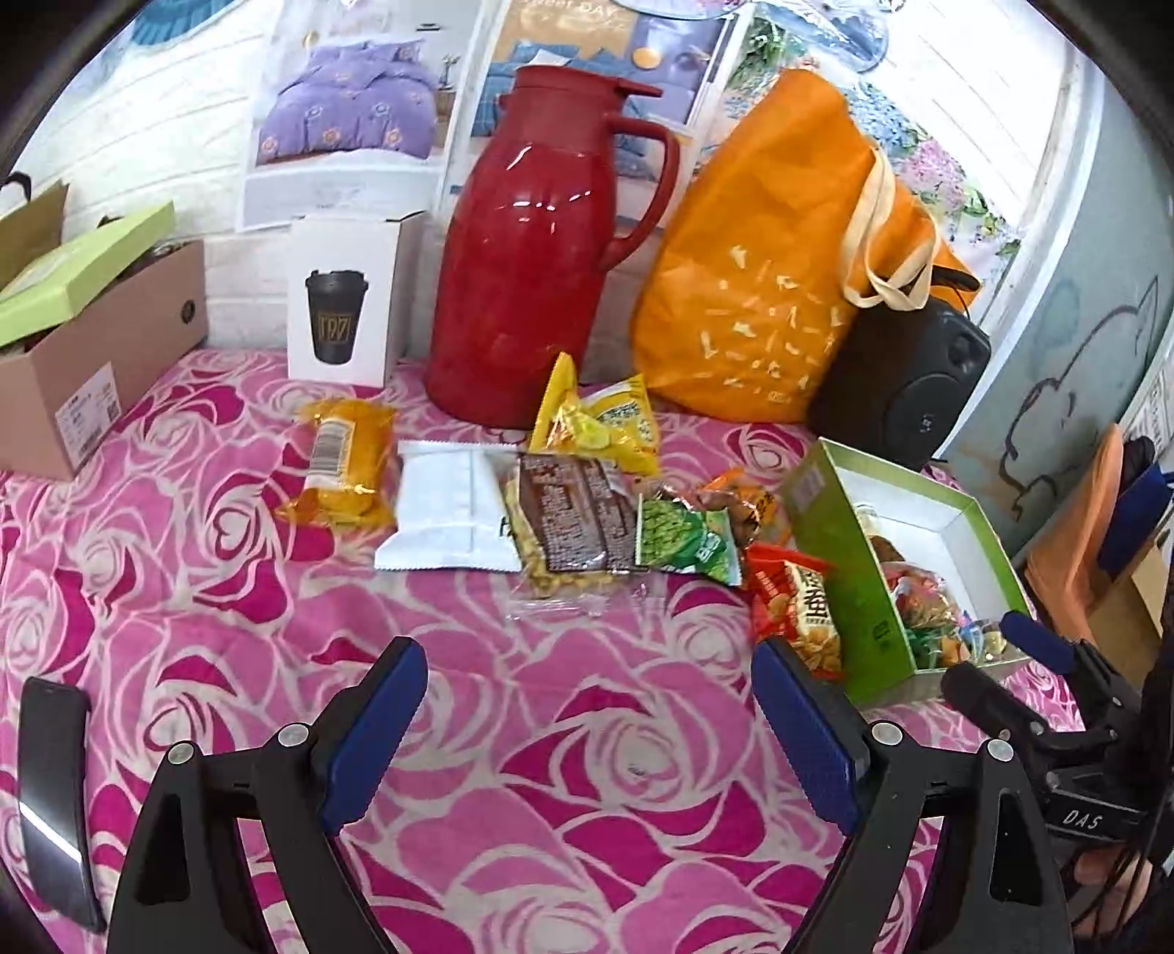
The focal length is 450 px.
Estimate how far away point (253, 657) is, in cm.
17.2
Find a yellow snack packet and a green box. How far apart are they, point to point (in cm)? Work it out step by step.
Yellow snack packet: at (613, 425), depth ≈ 31.3 cm
Green box: at (939, 528), depth ≈ 43.0 cm
Gap in the image plane ≈ 41.6 cm
Depth gap = 43.0 - 31.3 = 11.7 cm
Total distance = sqrt(gap in the image plane^2 + depth gap^2) = sqrt(41.6^2 + 11.7^2) = 43.2 cm
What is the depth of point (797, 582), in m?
0.254
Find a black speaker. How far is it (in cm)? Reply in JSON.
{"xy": [902, 376], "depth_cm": 33.9}
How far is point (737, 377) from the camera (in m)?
0.390
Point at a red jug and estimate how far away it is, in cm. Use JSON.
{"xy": [532, 249], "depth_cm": 27.5}
